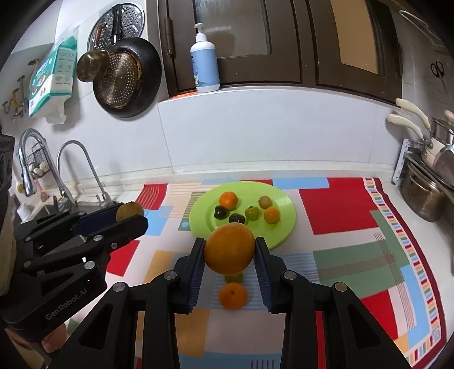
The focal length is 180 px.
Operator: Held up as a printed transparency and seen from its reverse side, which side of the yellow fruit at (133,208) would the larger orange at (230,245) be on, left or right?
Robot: left
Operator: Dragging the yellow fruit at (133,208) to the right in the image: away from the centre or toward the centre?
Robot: toward the centre
